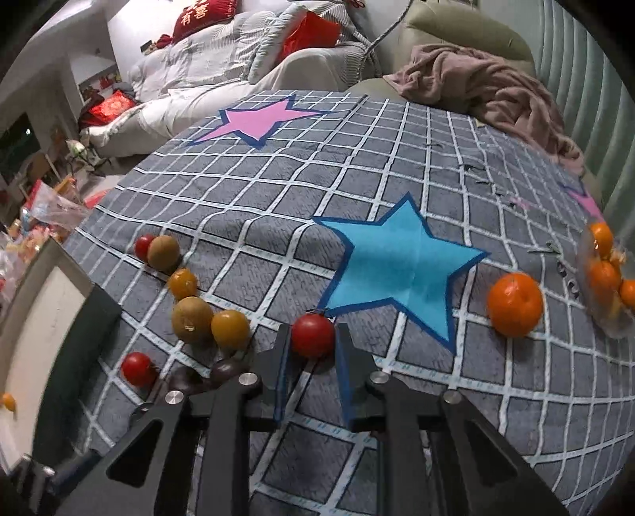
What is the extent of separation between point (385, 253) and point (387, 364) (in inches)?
2.70

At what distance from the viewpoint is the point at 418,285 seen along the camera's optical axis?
5.52 inches

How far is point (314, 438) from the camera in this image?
0.324 feet

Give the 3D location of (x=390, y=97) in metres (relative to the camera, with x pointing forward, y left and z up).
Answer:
(0.554, -0.231, 0.510)

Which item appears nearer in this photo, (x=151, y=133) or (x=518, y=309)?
(x=518, y=309)

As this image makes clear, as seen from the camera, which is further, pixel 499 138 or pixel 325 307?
pixel 499 138

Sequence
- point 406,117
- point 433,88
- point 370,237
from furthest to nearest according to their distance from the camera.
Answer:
point 433,88
point 406,117
point 370,237

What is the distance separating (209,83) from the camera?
120.3cm

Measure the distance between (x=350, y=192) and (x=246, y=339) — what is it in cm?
14.5

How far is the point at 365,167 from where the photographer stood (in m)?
0.22

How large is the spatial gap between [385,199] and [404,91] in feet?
2.02

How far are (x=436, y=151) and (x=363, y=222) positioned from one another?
6.60 inches

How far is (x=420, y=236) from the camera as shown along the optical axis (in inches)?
6.41

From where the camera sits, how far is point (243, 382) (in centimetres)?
7.5

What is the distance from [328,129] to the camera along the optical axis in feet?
0.92

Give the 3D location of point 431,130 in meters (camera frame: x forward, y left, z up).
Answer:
(0.279, -0.174, 0.203)

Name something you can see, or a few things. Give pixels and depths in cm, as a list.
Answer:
- red cherry tomato (312, 334): 11.5 cm
- grey checked cloth (397, 159): 22.8 cm
- blue star (401, 266): 14.6 cm
- orange (515, 305): 10.0 cm

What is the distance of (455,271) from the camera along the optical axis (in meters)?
0.14
